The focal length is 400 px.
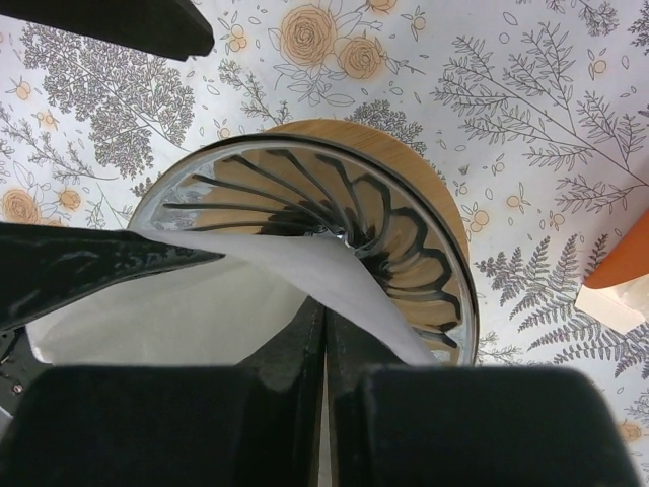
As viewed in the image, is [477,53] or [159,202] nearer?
[159,202]

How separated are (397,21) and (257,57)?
10.1cm

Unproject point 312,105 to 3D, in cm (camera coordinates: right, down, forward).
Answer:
(-1.1, -10.4, 28.8)

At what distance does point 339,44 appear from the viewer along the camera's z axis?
0.897 ft

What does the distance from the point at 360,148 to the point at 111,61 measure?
262mm

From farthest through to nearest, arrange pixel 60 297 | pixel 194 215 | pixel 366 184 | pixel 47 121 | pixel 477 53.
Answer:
pixel 47 121, pixel 477 53, pixel 194 215, pixel 366 184, pixel 60 297

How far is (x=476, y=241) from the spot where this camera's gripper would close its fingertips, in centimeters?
18.4

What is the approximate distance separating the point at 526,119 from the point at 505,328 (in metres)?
0.15

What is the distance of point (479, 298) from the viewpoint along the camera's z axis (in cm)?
30.6

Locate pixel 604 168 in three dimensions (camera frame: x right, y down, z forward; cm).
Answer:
(18.6, -5.3, 26.5)

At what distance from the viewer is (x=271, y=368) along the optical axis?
76 millimetres

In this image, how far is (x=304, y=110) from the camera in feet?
0.95

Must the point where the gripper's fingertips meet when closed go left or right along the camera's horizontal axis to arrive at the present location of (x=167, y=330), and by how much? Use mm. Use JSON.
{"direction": "left", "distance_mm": 47}

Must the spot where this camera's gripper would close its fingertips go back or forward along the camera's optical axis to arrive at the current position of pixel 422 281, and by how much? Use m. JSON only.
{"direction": "back", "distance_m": 0.033}

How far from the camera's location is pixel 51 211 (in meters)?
0.35

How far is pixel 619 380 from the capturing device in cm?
30.3

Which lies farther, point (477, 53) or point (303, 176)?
point (477, 53)

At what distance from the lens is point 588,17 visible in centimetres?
24.3

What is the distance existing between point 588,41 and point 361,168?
0.24 meters

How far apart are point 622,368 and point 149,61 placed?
43.1 cm

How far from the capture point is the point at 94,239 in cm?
6.9

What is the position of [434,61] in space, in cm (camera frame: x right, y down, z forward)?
(7.1, -12.5, 26.6)

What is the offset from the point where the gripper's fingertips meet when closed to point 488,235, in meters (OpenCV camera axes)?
(0.119, -0.028, 0.142)

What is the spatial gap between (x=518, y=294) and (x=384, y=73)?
190 mm

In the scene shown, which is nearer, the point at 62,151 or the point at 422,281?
the point at 422,281

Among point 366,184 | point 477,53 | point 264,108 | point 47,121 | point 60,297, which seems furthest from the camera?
point 47,121

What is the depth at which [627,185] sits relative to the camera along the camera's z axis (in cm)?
26.5
